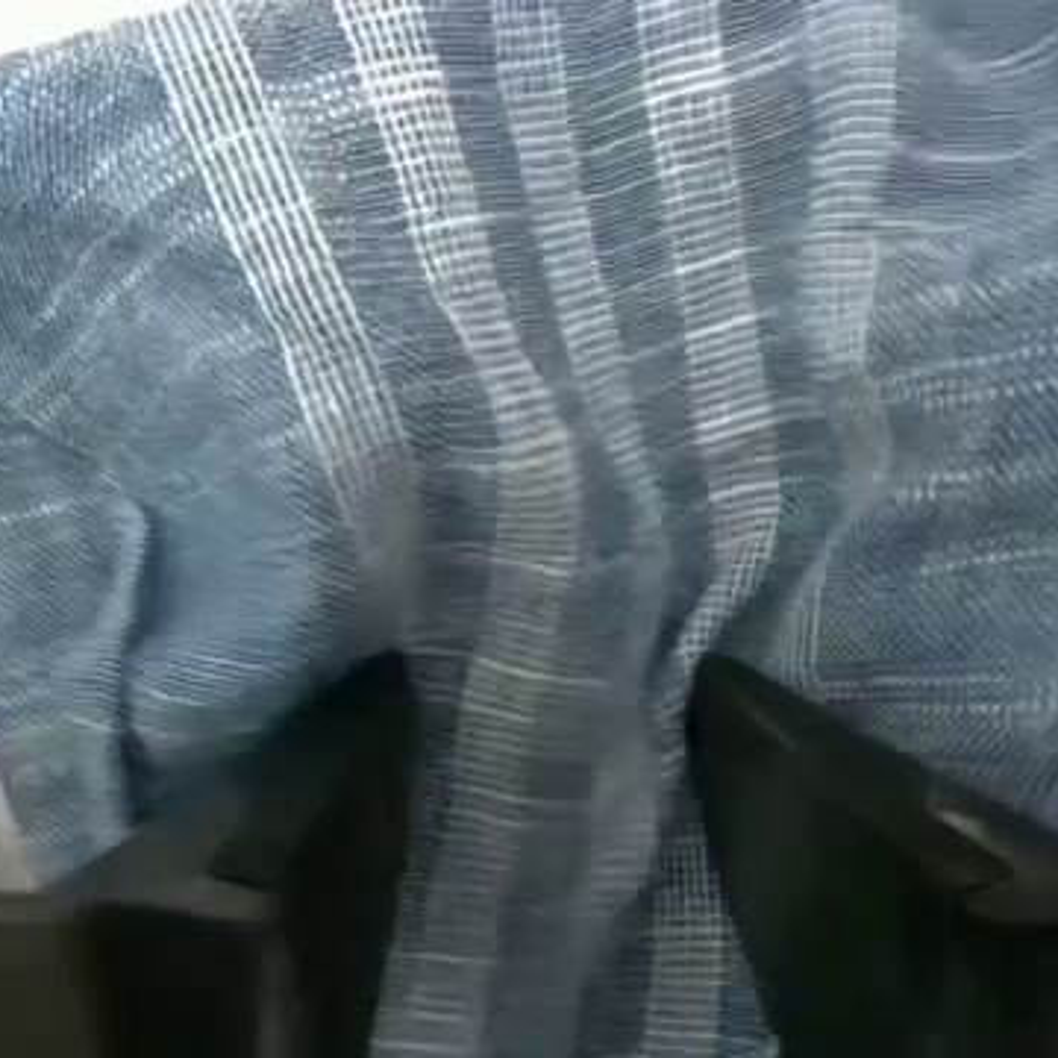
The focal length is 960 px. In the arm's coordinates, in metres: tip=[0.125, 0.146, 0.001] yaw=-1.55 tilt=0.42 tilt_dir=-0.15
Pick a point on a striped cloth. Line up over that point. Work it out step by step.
Striped cloth: pixel (556, 342)
Where the gripper would land: (545, 705)
Error right in the picture ≈ 0.000 m
Error up in the picture ≈ 0.041 m
Picture right, in the arm's axes = (cos(yaw), sin(yaw)) = (cos(-1.55), sin(-1.55)) = (0.021, -1.000)
Picture up, in the arm's axes = (-sin(yaw), cos(yaw)) = (1.000, 0.021)
Move = error right × picture right + error up × picture up = 0.000 × (0.021, -1.000) + 0.041 × (1.000, 0.021) = (0.041, 0.001) m
New position = tip + move = (0.125, 0.146) + (0.041, 0.001) = (0.166, 0.147) m
Length of the move = √(0.041² + 0.001²) = 0.041 m
Lined up before the move (within 0.02 m)? 0.041 ≥ 0.02, so no
